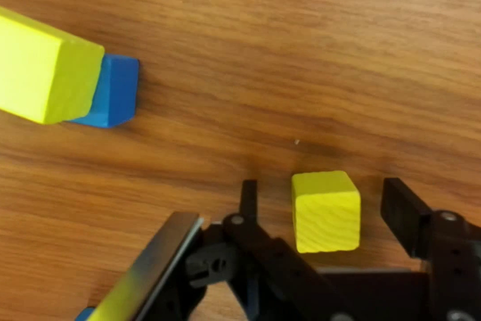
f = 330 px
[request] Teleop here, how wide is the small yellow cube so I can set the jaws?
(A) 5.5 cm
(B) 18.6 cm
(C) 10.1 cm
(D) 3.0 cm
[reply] (D) 3.0 cm
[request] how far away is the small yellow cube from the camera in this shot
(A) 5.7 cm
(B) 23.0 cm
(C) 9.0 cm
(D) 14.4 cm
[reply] (D) 14.4 cm
